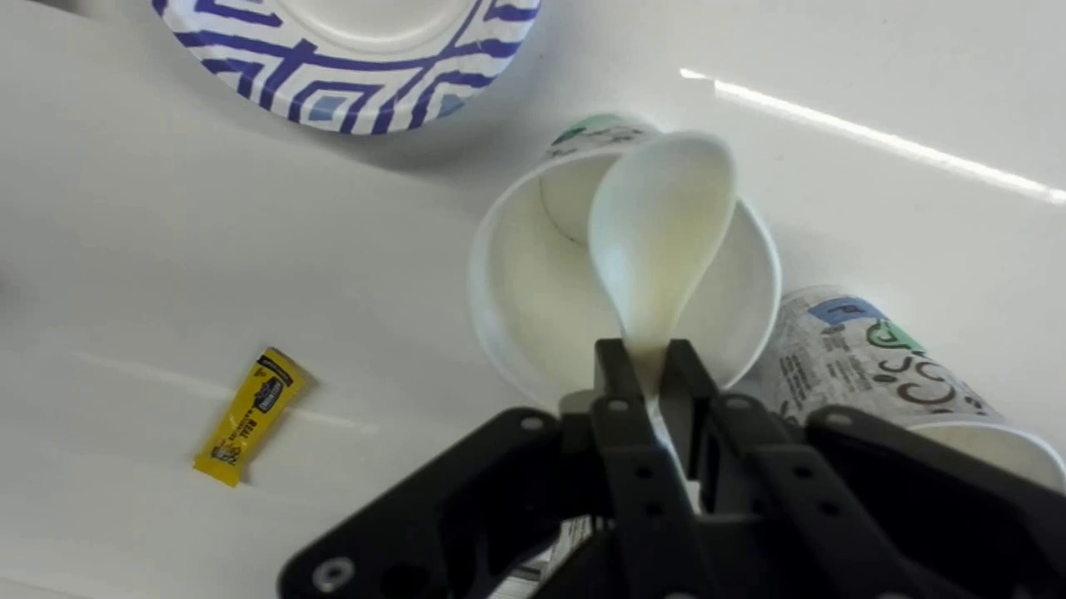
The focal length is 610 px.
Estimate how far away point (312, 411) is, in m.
0.348
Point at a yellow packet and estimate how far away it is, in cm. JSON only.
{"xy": [251, 416], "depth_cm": 34.1}
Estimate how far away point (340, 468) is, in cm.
36.9
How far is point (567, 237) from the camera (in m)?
0.269
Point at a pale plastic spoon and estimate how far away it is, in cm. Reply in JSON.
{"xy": [663, 217], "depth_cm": 15.1}
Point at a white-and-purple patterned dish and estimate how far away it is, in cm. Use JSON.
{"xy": [379, 86], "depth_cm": 23.4}
